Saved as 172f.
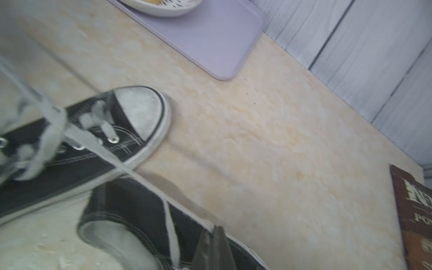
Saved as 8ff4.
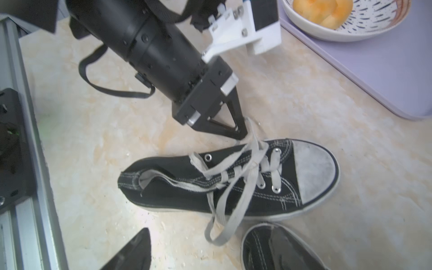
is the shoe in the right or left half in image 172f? left
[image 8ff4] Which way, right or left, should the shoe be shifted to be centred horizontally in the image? left
